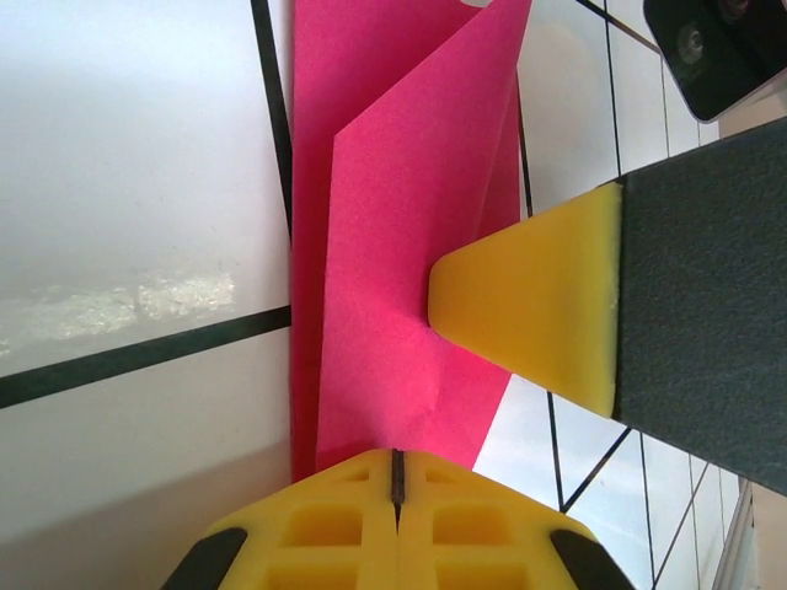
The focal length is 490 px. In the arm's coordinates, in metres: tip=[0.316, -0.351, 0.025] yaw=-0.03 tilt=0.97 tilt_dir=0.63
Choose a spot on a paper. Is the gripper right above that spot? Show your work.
Paper: at (406, 141)
Where the gripper would land: (343, 460)
Error right in the image ~ 0.007 m
Error up in the image ~ 0.068 m
Image right, in the arm's axes = (cos(yaw), sin(yaw)) = (cos(-0.03), sin(-0.03)) = (1.000, -0.030)
Image up, in the arm's axes = (-sin(yaw), cos(yaw)) = (0.030, 1.000)
Move = error right * image right + error up * image up = 0.007 * (1.000, -0.030) + 0.068 * (0.030, 1.000) = (0.009, 0.068) m
Target = tip + move = (0.316, -0.351) + (0.009, 0.068) = (0.325, -0.283) m
Length of the move = sqrt(0.009**2 + 0.068**2) = 0.069 m
Lined up (within 0.02 m)? 0.069 >= 0.02, so no
